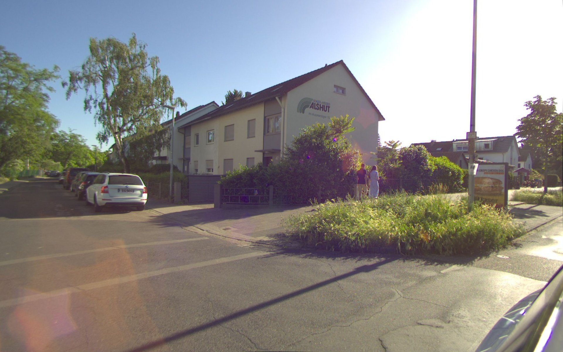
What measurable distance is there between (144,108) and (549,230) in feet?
82.4

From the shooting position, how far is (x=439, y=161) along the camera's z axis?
21118 mm

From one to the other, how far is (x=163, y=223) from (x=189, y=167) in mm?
24529

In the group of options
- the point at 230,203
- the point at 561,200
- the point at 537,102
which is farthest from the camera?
the point at 537,102

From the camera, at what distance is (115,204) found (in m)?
10.6

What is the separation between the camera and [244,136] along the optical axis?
73.6 feet

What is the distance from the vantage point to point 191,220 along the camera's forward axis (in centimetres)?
951

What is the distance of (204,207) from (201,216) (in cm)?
233

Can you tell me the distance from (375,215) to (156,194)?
12971 millimetres

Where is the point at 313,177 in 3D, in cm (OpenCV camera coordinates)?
(155, 20, 1281)

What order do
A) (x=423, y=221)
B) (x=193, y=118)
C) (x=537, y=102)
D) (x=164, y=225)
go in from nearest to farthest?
(x=423, y=221) → (x=164, y=225) → (x=537, y=102) → (x=193, y=118)

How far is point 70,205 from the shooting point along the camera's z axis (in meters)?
12.8

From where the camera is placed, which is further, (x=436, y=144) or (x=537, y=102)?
(x=436, y=144)

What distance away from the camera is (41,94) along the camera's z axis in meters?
39.3

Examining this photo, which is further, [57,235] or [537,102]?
[537,102]

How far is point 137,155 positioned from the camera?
2462 cm

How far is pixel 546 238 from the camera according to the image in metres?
7.10

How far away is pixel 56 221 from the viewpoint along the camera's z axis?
338 inches

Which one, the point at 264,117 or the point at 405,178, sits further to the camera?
the point at 264,117

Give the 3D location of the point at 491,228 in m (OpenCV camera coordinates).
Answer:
(4.48, 1.12, 6.09)

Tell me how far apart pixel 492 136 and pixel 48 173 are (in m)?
103

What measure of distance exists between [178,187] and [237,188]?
11.8 feet

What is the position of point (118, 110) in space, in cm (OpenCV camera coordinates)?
(-1152, -436, 2110)
